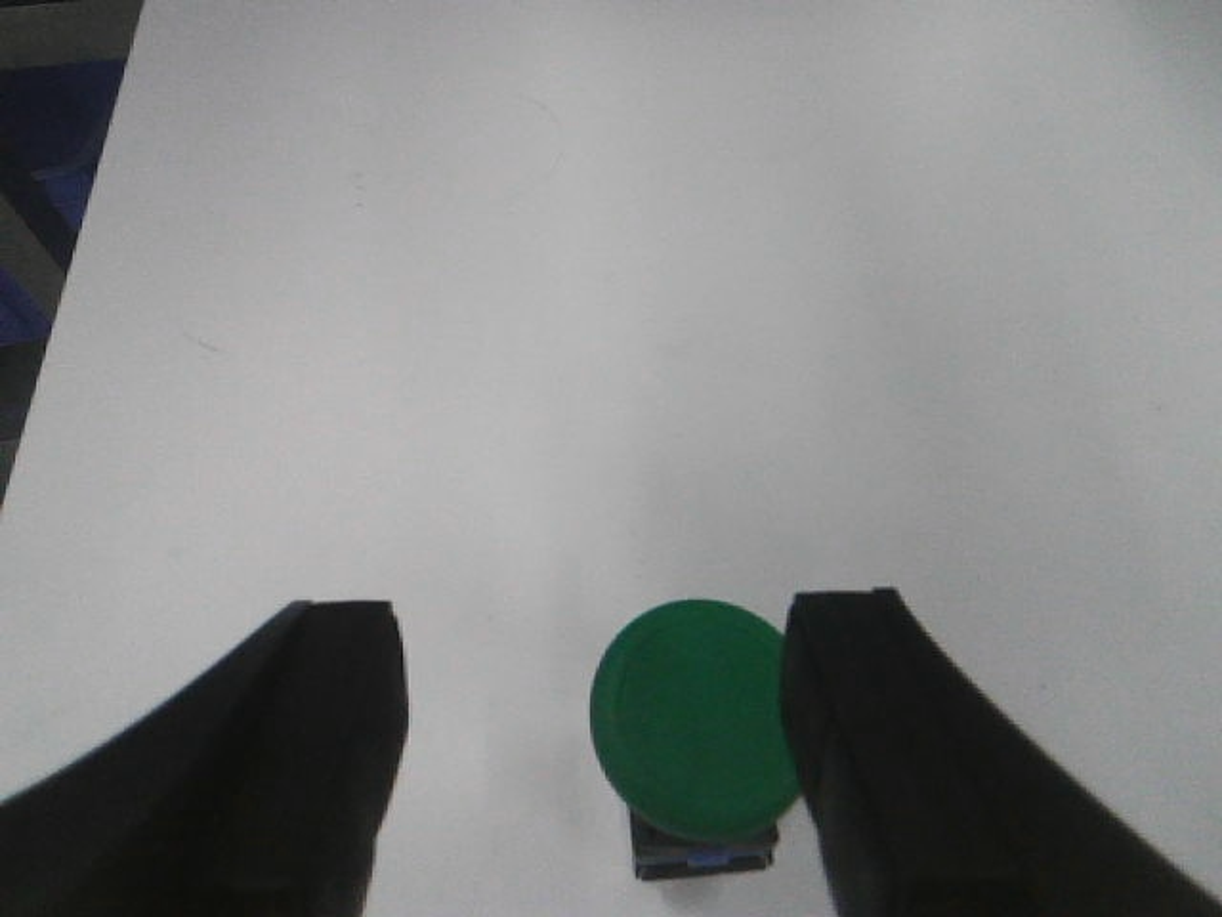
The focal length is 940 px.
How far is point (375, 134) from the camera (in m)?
0.335
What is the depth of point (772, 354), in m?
0.276
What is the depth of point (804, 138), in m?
0.321
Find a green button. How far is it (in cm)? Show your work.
Pixel: (684, 696)
Opposite edges: (677, 601), (704, 841)
Span in the image = √((704 − 677)² + (841 − 601)²) = 242 px
Real span ≈ 3.9 cm
Distance from the camera = focal length × real span / span in the image = 940 × 3.9 / 242 = 15.1 cm
